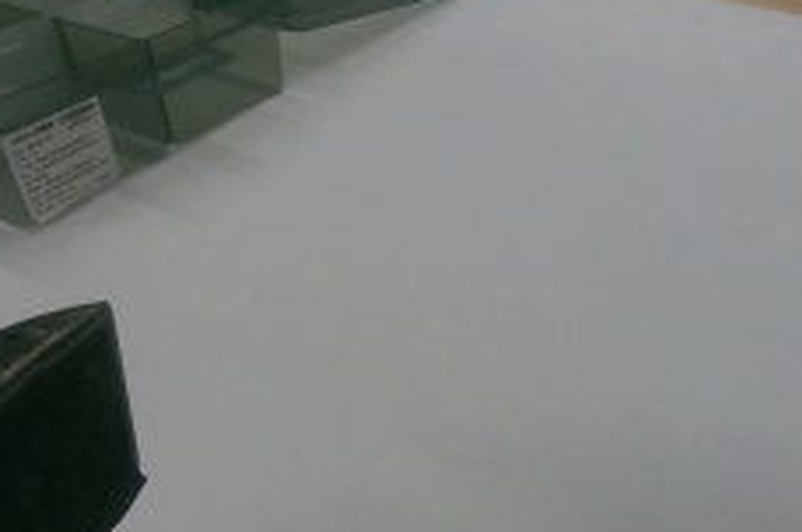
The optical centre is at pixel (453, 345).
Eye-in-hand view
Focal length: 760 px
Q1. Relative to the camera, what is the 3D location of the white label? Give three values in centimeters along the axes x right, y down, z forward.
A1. (-12.2, -6.1, 23.5)

